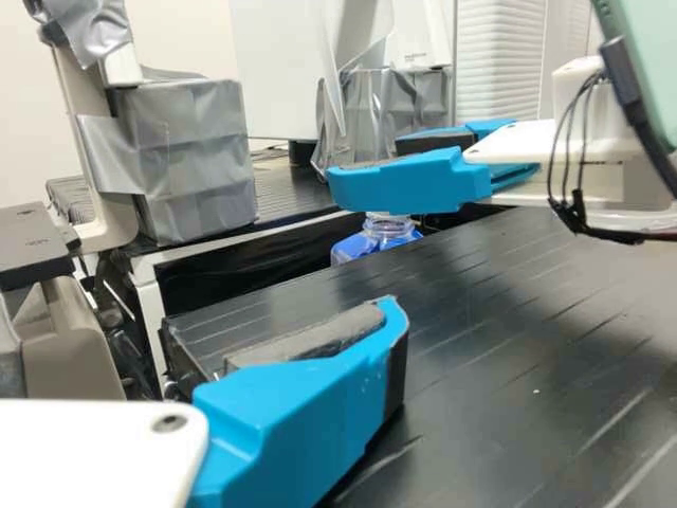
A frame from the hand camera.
The z-distance from the camera to point <140, 165> is 12.7 in.
The 3D distance between point <122, 361> and point <204, 346> comes to 10.2 in.
The 3D distance between point <439, 484> and point <140, 165> comes to 11.2 in.
Relative to the camera, point <124, 24> sits at a depth of 11.2 in.
Checking point <122, 361> against point <204, 346>, the one with less depth is point <204, 346>.
From the viewpoint of this photo, point <70, 62> is 11.9 in away.
The z-distance from the camera to point <81, 23> is 11.0 in.
From the look of it, point <439, 484> is 5.1 in from the camera.
